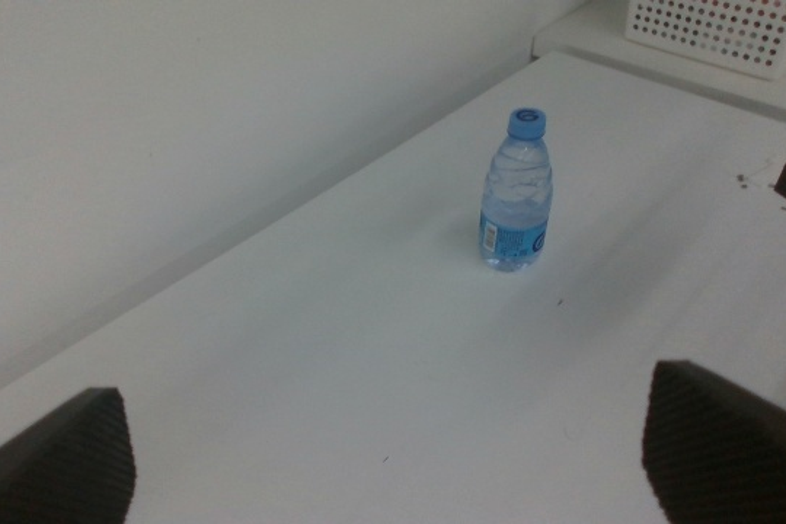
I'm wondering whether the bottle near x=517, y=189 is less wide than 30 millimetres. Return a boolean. false
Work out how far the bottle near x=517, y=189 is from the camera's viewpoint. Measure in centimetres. around 59.9 centimetres
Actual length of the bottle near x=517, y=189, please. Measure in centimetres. around 15.7 centimetres
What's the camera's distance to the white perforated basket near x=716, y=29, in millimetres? around 863 millimetres
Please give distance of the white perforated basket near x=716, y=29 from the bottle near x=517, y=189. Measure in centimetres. around 47.8 centimetres
